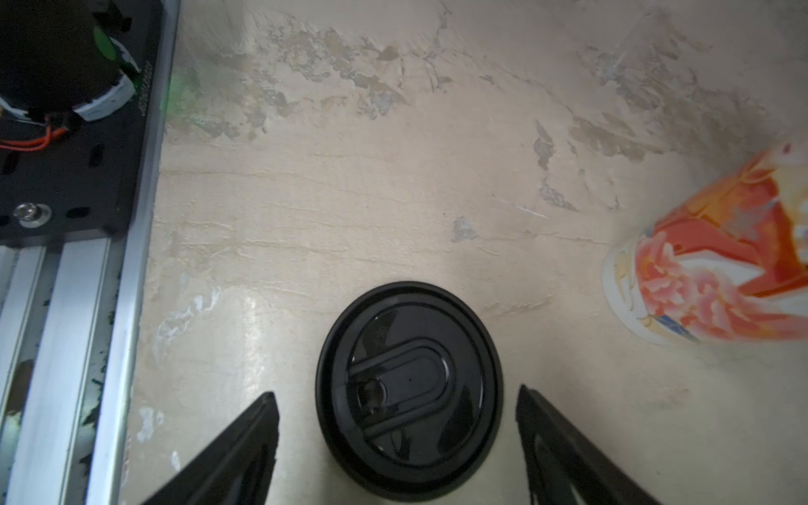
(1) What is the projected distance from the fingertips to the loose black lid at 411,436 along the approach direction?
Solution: 0.010 metres
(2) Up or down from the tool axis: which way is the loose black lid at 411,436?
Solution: down
